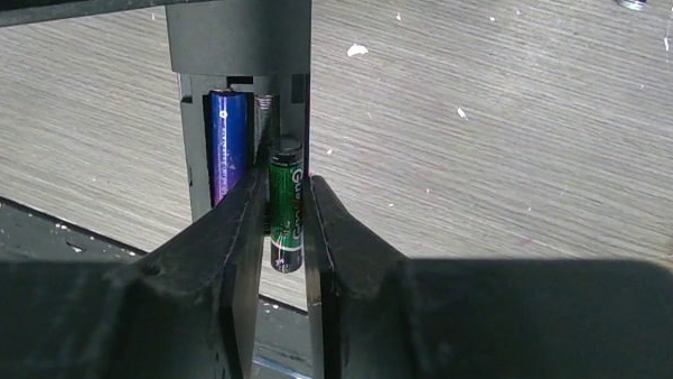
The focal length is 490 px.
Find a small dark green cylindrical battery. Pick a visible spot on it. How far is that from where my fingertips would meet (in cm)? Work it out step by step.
Where the fingertips would meet: at (281, 183), depth ≈ 14.9 cm
Small dark green cylindrical battery: at (287, 172), depth ≈ 14.0 cm
Ahead = object depth − fingertip depth = 14.0 − 14.9 = -0.9 cm
Right of the fingertips ≈ 0.2 cm
Down from the fingertips ≈ -0.4 cm
Distance = √(ahead² + right² + down²) = √((-0.9)² + 0.2² + (-0.4)²) = 1.0 cm
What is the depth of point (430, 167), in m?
0.276
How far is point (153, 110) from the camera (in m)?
0.303
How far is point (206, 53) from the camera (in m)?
0.130
